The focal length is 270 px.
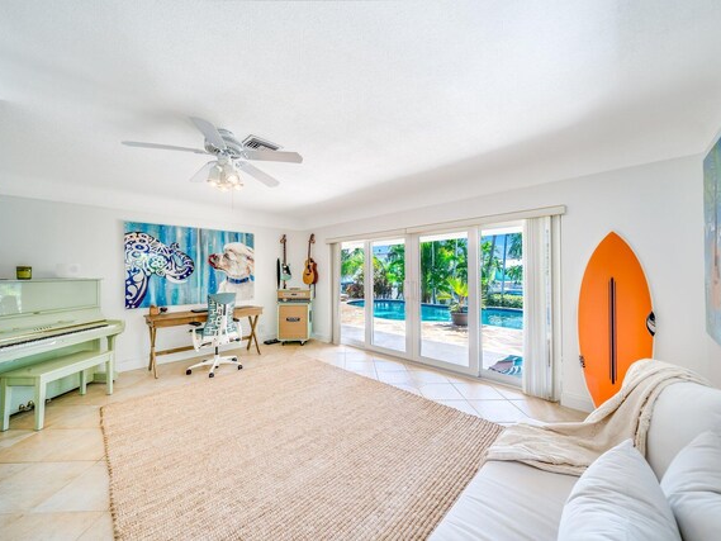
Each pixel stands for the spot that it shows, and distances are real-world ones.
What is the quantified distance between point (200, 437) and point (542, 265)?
3.39m

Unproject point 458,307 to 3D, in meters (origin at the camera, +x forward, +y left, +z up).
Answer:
(3.76, -1.34, -0.51)

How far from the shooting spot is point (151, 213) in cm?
368

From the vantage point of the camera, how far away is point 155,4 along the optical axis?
3.34 feet

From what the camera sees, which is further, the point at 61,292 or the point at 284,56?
the point at 61,292

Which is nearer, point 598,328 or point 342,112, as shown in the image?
point 342,112

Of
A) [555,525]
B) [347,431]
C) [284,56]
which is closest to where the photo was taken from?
[555,525]

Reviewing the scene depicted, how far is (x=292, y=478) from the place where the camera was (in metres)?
1.67

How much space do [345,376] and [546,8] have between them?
3.34 metres

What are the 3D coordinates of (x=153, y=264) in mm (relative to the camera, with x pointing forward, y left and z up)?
(3690, 2871, 86)

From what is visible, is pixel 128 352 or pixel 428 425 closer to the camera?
pixel 428 425

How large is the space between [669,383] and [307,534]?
1.79 m

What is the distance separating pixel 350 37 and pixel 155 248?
12.6ft

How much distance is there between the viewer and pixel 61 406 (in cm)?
256

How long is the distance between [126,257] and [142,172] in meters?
1.38

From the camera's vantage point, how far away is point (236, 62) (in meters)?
1.31

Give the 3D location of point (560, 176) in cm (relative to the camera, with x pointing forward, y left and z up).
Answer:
(259, -189, 89)

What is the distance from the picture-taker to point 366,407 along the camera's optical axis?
256 cm

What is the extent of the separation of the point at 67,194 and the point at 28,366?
1927mm

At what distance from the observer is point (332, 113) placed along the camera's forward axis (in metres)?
1.74

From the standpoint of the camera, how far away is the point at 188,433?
83.6 inches

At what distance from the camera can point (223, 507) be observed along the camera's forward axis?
4.78 feet

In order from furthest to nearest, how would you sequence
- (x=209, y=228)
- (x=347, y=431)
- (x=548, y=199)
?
(x=209, y=228)
(x=548, y=199)
(x=347, y=431)
